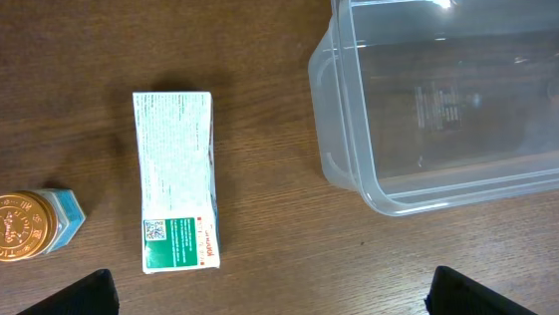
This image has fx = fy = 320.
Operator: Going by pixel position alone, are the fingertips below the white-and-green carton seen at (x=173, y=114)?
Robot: yes
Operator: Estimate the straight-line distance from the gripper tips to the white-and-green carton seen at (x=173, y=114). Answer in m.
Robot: approx 0.153 m
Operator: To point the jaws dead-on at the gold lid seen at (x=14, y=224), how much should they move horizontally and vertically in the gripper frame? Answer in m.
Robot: left 0.145 m; down 0.033 m
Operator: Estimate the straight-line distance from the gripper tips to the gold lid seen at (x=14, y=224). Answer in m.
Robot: approx 0.167 m
